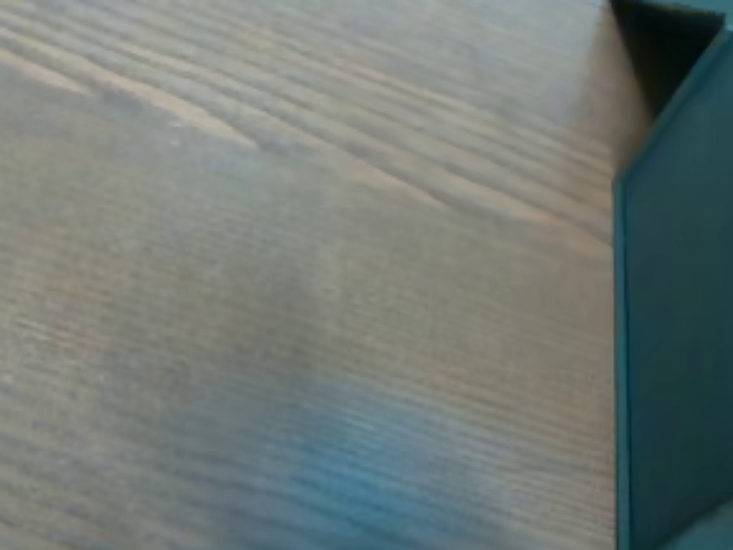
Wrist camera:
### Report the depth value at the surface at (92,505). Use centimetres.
20.4 centimetres

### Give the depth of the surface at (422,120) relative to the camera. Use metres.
0.344 metres

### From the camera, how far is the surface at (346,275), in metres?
0.278 metres

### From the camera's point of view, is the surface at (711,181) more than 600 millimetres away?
no

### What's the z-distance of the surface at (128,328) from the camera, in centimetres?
24.0 centimetres

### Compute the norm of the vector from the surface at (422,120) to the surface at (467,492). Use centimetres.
16.5 centimetres

